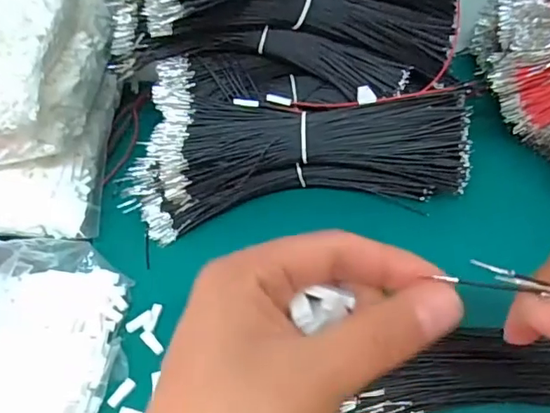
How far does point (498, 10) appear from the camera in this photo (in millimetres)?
476

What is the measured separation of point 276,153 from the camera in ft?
1.287

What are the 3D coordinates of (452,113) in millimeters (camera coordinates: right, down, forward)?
(127, -67, 383)

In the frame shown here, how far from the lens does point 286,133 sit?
39.1 centimetres

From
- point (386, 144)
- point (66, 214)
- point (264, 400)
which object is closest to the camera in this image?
point (264, 400)

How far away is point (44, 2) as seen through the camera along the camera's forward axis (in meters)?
0.398

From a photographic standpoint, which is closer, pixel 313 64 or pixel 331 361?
pixel 331 361

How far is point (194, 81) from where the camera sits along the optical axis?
1.433 ft

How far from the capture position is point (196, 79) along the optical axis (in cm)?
43.7

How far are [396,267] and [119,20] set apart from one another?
12.85 inches

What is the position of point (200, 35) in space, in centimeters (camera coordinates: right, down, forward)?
(-5.8, -13.4, 42.7)

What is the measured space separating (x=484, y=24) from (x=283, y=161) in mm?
246

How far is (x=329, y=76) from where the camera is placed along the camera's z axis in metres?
0.426

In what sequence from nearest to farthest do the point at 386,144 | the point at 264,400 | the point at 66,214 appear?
the point at 264,400, the point at 386,144, the point at 66,214

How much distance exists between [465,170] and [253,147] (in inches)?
6.14

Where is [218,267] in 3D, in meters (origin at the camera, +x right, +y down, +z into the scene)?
(-0.019, 0.021, 0.186)

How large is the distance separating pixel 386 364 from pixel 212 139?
25.8 cm

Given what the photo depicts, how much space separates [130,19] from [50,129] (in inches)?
4.09

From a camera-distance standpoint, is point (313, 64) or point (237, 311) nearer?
point (237, 311)

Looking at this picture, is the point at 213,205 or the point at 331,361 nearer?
the point at 331,361

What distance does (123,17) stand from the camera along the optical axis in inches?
16.54

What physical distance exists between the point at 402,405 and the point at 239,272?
0.650 ft

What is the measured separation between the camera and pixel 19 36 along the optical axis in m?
0.382
